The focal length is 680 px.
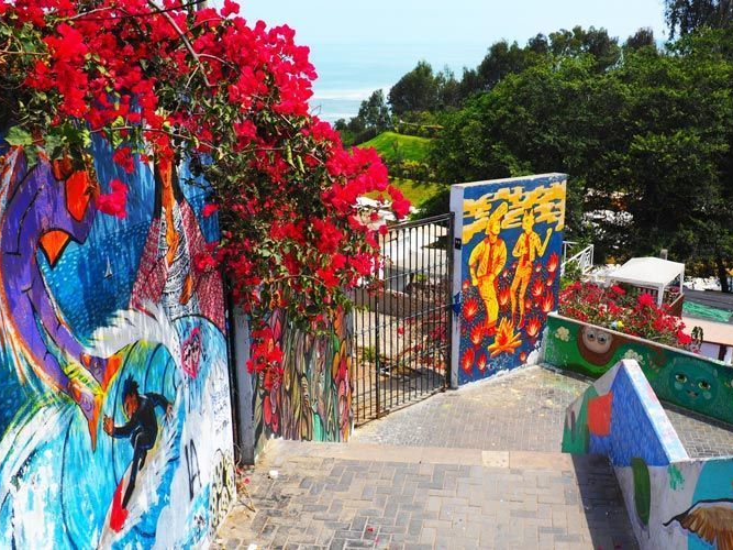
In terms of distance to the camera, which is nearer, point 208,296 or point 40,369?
point 40,369

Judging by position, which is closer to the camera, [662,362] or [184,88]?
[184,88]

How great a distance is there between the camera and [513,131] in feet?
84.8

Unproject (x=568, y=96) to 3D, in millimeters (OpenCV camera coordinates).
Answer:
(7701, -6800, 25730)

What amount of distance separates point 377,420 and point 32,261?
7.77 meters

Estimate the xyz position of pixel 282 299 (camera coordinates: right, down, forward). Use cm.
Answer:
(-59, 17, 486)

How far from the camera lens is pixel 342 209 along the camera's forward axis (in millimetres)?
4743

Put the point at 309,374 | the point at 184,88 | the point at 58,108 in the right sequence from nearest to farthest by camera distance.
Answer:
the point at 58,108, the point at 184,88, the point at 309,374

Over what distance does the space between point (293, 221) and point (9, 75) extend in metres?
2.37

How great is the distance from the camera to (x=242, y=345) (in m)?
5.83

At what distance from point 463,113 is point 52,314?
27276 millimetres

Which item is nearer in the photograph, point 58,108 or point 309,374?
point 58,108

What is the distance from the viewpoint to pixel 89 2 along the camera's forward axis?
11.5 ft

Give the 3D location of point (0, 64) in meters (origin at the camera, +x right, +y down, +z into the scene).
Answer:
(-1.30, -0.75, 2.49)

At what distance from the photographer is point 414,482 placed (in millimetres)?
6221

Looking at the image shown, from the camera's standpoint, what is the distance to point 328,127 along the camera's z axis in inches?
183

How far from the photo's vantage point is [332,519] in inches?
220

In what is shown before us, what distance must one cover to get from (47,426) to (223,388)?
99.4 inches

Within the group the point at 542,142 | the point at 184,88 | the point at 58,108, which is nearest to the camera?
the point at 58,108

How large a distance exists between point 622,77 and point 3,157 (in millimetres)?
29330

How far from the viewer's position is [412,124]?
189 feet

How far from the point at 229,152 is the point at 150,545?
239 centimetres

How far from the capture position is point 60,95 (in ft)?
8.87
